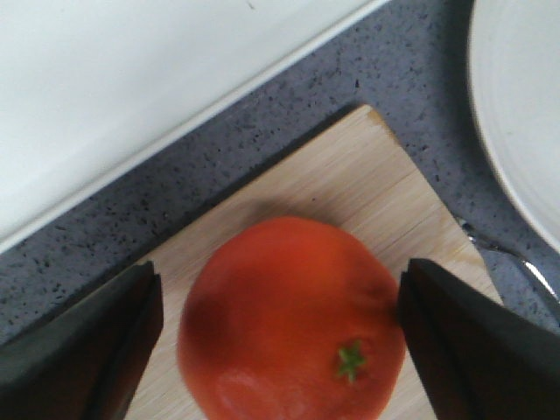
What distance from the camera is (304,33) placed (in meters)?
0.184

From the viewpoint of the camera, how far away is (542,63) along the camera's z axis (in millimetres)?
192

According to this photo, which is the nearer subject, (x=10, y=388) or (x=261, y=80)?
(x=10, y=388)

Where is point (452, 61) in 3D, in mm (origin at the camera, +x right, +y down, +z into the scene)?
(77, -58, 193)

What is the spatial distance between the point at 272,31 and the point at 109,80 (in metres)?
0.072

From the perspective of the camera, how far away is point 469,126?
192 millimetres

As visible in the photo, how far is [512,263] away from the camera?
0.191 m

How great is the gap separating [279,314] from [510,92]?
0.485 ft

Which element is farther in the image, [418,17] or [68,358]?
[418,17]

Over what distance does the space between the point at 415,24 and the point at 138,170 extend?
137mm

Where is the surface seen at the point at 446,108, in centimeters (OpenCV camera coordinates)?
(7.4, -3.7, 19.2)

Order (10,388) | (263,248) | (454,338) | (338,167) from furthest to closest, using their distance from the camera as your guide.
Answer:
(338,167)
(263,248)
(454,338)
(10,388)

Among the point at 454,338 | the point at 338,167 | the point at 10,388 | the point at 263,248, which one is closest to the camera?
the point at 10,388

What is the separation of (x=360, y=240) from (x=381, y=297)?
0.054 meters

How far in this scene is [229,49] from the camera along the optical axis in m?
0.185

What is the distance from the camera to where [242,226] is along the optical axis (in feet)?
0.563

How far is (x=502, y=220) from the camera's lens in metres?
0.192

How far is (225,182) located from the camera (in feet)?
0.605

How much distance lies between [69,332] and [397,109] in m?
0.156

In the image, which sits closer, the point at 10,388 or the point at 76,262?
the point at 10,388

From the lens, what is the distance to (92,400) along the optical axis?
82 millimetres

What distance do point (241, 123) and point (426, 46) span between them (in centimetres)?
8.9

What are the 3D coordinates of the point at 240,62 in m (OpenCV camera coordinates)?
(-0.017, -0.055, 0.183)
